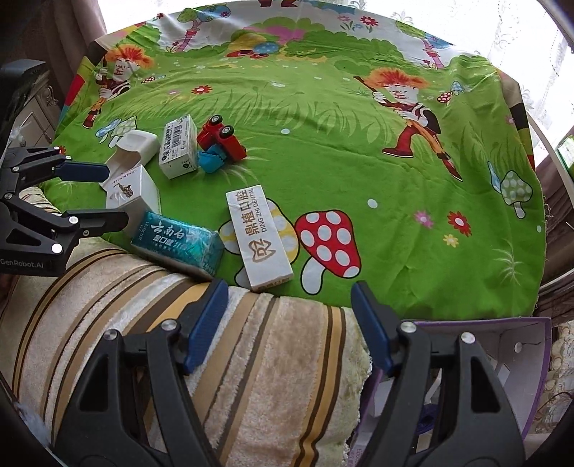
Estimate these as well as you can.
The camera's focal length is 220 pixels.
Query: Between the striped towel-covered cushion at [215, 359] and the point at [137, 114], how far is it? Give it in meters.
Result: 0.369 m
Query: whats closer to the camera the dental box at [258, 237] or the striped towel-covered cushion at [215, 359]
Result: the striped towel-covered cushion
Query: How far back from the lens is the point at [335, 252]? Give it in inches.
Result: 6.7 in
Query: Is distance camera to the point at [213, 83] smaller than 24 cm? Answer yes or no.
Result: no
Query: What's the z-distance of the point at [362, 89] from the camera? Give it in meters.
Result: 0.301 m
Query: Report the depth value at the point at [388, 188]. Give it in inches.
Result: 7.9 in
